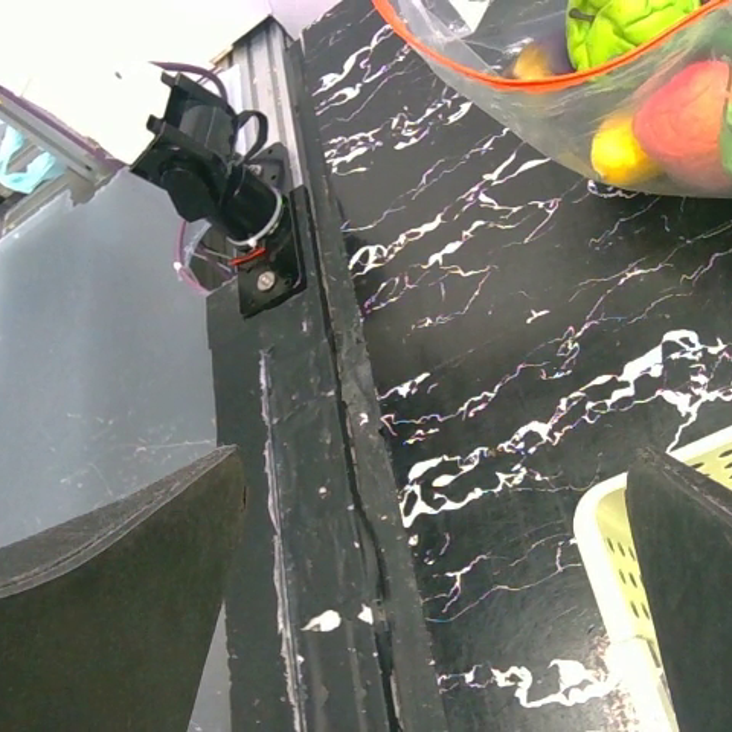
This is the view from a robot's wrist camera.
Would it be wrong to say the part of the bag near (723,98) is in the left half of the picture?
yes
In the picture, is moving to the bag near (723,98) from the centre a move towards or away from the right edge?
towards
